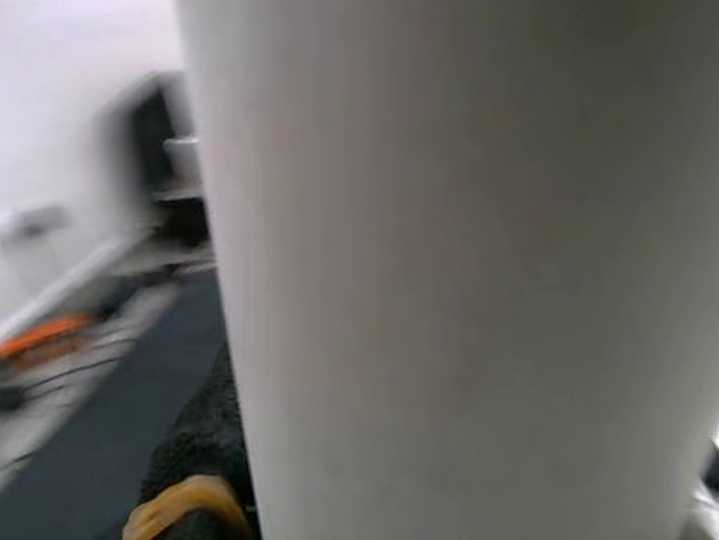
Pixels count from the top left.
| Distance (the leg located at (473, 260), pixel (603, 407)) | 2.0 centimeters |
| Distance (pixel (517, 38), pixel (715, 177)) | 2.0 centimeters |
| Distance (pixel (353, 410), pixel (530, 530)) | 2.5 centimeters |
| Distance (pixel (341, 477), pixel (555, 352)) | 2.7 centimeters |
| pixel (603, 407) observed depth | 5.3 centimeters |
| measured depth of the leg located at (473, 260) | 4.8 centimeters |
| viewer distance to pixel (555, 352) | 5.0 centimeters |
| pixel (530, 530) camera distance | 6.2 centimeters |
